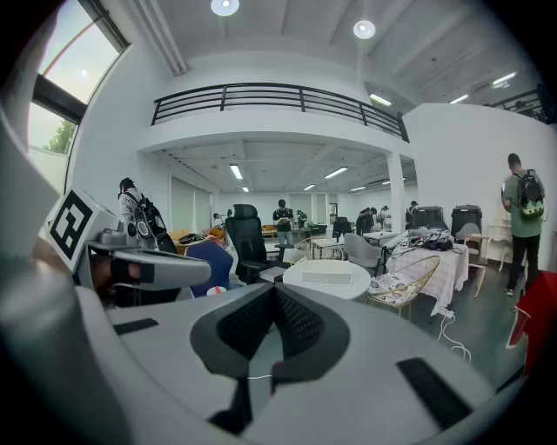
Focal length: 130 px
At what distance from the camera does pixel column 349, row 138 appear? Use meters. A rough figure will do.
2.1 metres
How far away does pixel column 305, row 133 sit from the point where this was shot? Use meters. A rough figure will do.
2.0 metres
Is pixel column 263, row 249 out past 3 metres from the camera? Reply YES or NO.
NO
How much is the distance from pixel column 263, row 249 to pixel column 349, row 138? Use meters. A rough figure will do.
2.5 metres
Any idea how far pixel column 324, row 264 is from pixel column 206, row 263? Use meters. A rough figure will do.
0.7 metres
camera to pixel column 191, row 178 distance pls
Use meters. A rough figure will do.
3.9 metres
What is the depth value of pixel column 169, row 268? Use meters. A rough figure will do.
0.1 metres
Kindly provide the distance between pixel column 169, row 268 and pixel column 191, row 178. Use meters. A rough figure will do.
4.9 metres
